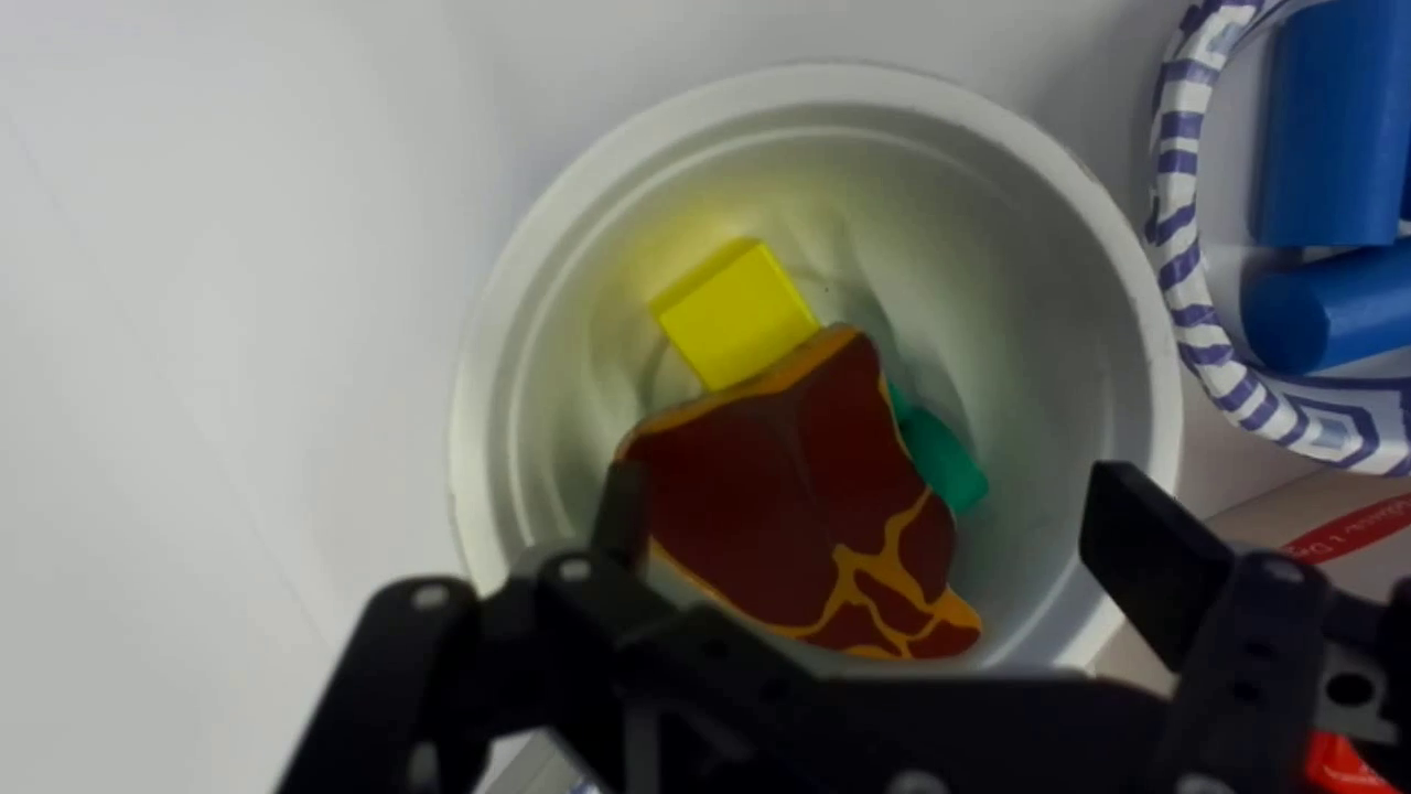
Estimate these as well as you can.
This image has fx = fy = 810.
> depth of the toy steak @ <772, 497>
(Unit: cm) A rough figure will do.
Approximately 18 centimeters.
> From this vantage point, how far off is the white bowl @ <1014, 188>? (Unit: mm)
It's 170 millimeters away.
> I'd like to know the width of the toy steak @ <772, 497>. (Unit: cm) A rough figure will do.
That'd be about 6 centimeters.
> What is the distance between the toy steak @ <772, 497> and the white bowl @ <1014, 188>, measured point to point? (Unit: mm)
Roughly 84 millimeters in a straight line.
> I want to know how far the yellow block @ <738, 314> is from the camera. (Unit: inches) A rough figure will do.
That's 7 inches.
